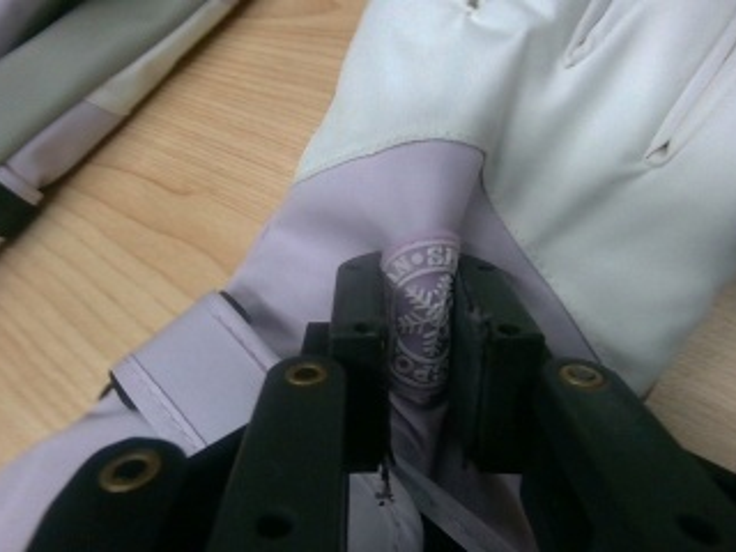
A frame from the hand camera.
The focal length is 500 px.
The camera sees the spot at (231, 530) at a depth of 0.046 meters.
From the viewpoint of this photo, the spot at (258, 155) is 0.173 meters away.
Taking depth into account, the spot at (422, 77) and the spot at (258, 155) are 0.085 meters apart.
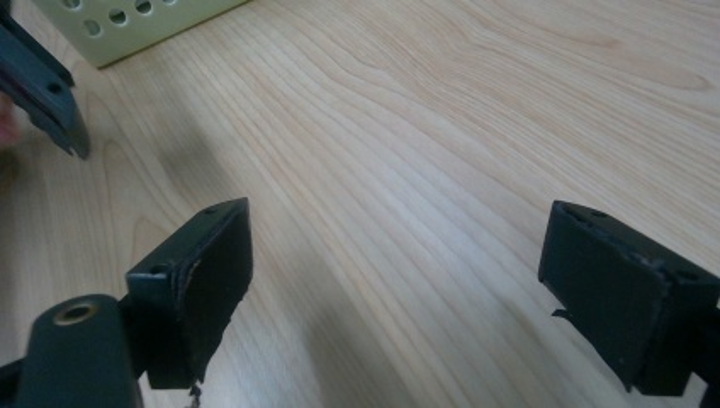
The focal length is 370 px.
The camera sees the spot at (248, 158) at a depth of 0.164 meters.
From the viewpoint of this photo, the spot at (31, 33) is 0.244 meters away.
Taking depth into account, the spot at (248, 158) and the spot at (642, 357) are 0.148 meters apart.
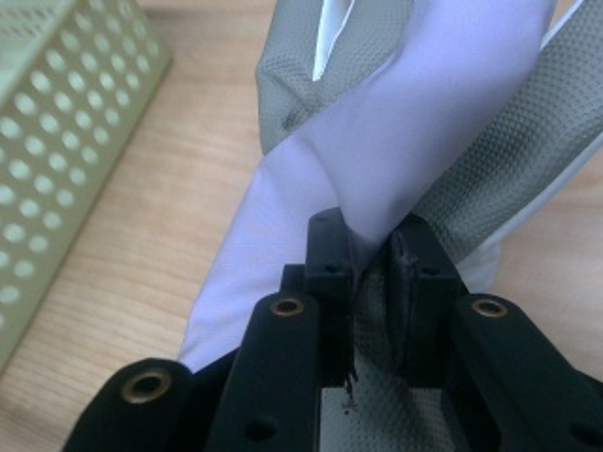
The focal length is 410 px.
The camera sees the spot at (142, 217) at a depth of 0.253 meters.
From the viewpoint of this photo, the spot at (42, 353) is 0.231 meters away.
Taking depth into account, the spot at (153, 317) and the spot at (97, 153) are 0.111 meters apart.
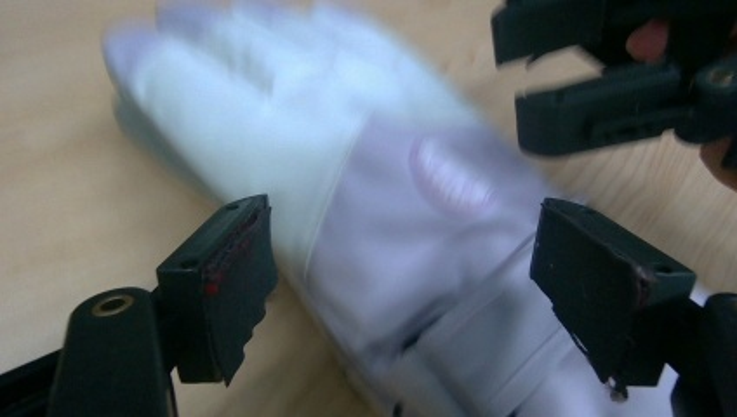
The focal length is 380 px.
The camera sees the spot at (23, 139) at a depth of 0.179 meters.
From the viewpoint of this photo, the spot at (73, 252) is 0.157 meters away.
Taking depth into account, the spot at (393, 297) and the spot at (504, 16) are 0.119 meters apart.
